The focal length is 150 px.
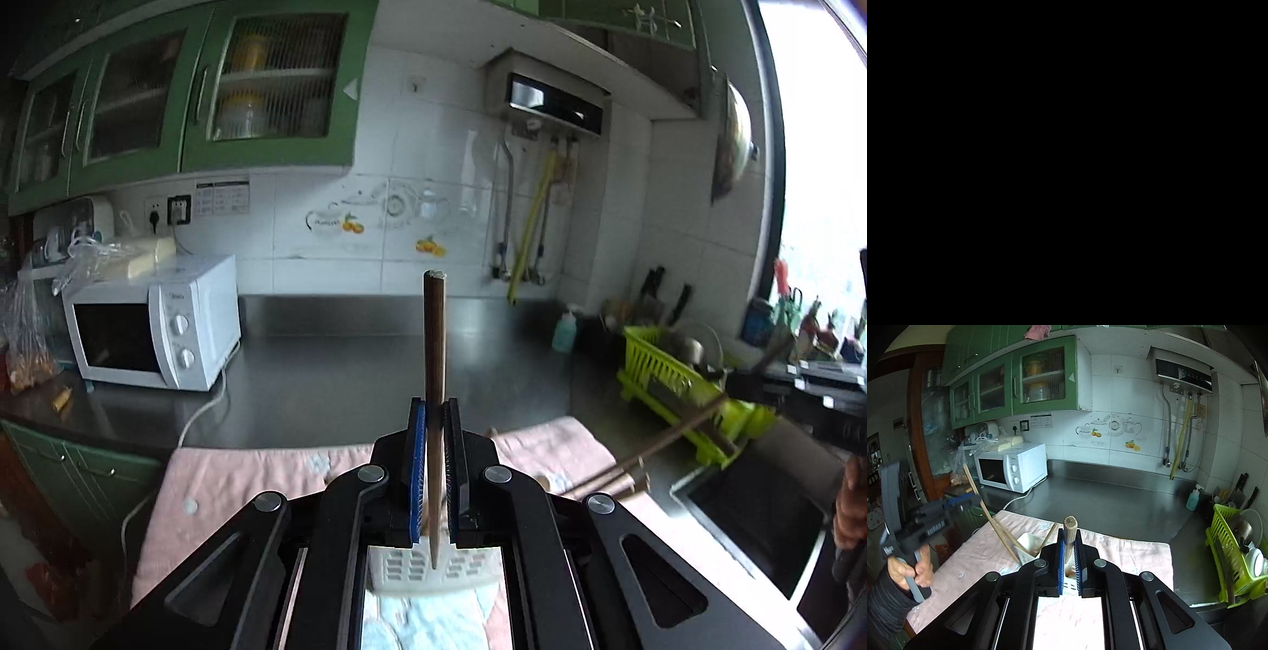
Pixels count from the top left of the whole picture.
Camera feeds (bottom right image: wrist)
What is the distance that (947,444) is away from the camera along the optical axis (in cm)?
105.4

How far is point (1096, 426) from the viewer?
0.907 m

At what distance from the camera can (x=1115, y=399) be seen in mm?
779

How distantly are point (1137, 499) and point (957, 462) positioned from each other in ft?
4.496

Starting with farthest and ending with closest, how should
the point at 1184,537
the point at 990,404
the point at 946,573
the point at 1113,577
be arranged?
the point at 990,404
the point at 1184,537
the point at 946,573
the point at 1113,577

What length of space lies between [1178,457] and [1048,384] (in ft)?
2.953

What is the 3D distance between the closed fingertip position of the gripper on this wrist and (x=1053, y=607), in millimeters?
342

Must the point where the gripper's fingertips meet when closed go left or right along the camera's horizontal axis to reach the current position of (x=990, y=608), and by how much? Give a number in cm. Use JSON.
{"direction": "left", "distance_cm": 3.4}

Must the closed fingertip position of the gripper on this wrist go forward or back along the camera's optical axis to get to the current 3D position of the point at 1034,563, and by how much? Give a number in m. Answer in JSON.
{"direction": "back", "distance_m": 0.052}

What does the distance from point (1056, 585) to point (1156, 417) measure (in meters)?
1.003

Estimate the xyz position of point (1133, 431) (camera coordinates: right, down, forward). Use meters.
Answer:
(0.412, -0.396, 0.838)

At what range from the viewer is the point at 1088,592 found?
0.066 meters

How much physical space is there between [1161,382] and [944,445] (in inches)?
68.44

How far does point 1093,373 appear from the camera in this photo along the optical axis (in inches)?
28.71

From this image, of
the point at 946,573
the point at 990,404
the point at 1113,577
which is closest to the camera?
the point at 1113,577

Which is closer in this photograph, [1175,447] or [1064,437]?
[1175,447]

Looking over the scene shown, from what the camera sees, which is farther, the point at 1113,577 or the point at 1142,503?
the point at 1142,503

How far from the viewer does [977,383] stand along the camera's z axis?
682mm

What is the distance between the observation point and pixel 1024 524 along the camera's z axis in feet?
2.123

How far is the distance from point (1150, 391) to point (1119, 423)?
1.003 ft

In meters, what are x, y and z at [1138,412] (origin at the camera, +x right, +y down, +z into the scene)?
(0.434, -0.504, 0.763)

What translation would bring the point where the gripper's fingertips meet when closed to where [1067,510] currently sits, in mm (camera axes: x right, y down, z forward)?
(-1, 40, 627)

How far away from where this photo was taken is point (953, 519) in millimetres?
153

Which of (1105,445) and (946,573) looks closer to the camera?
(946,573)

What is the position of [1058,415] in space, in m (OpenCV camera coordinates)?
(-0.057, -0.545, 0.952)

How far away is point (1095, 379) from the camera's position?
0.748 metres

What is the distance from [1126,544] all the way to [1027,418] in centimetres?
105.1
